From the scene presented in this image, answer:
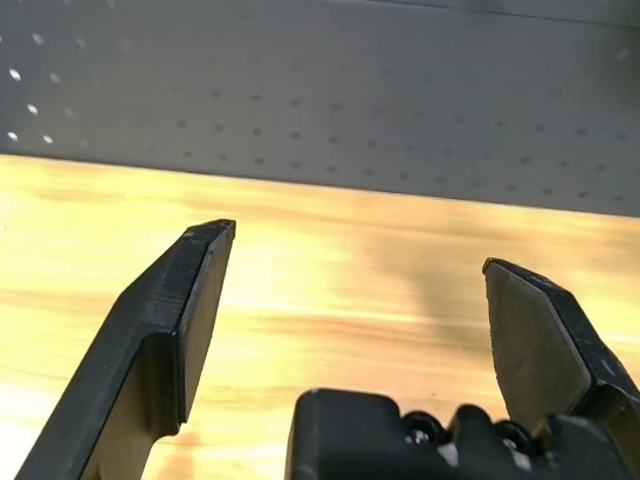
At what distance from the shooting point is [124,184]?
31.5 cm

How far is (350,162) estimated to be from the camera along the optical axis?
0.959ft

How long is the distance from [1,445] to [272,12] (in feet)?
0.759

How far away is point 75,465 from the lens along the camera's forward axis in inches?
2.22

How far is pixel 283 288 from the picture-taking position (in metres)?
0.251

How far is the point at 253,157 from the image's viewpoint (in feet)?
0.965

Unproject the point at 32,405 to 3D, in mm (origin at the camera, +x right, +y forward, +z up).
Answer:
(-133, 218, -76)

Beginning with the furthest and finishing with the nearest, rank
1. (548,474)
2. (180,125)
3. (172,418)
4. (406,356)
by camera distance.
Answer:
(180,125), (406,356), (172,418), (548,474)

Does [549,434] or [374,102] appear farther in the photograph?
[374,102]

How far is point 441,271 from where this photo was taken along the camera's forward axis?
24.8 cm

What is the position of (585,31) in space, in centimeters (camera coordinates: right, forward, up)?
(13.2, 22.2, 10.4)

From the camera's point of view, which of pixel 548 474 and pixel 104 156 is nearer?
pixel 548 474

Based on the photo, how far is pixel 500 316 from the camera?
11.3 cm

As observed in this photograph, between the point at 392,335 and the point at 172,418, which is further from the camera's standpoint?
the point at 392,335

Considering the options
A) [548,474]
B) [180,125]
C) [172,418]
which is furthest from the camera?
[180,125]

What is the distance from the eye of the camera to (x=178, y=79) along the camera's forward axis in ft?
0.838

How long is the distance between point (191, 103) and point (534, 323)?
9.01 inches

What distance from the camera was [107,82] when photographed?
259 millimetres

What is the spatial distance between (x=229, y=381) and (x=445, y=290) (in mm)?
116

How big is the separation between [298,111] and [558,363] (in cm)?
21.3

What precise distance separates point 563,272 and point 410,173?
0.356 ft

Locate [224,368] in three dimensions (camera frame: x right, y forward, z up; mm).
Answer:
(-46, 223, -61)

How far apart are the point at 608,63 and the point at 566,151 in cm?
5.7
